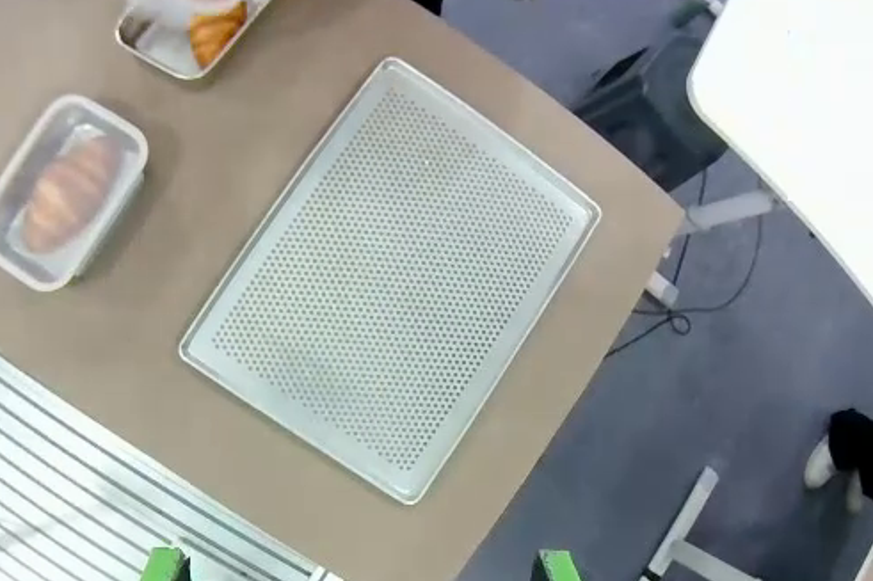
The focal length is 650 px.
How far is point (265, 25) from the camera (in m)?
0.651
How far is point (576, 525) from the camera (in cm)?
169.6
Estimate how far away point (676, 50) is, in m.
1.192
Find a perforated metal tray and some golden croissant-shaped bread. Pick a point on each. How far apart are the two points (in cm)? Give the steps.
Perforated metal tray: at (374, 310), depth ≈ 68.5 cm
Golden croissant-shaped bread: at (70, 189), depth ≈ 60.0 cm
Difference in the image plane ≈ 33.8 cm
Depth difference = 68.5 − 60.0 = 8.5 cm
Straight-line distance = √(difference in the image plane² + depth difference²) = √(33.8² + 8.5²) = 34.9 cm
